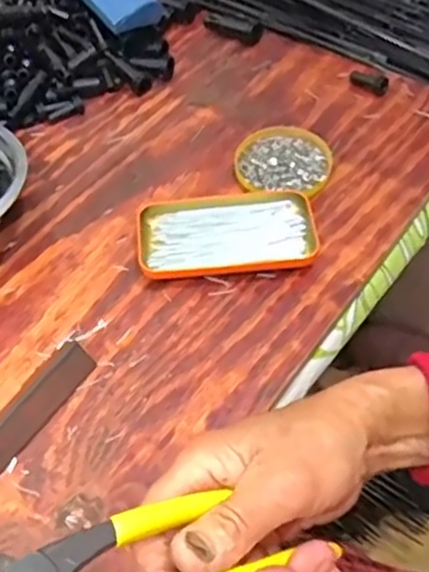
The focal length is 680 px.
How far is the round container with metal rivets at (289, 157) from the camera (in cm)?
61.3
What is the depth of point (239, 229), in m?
0.554
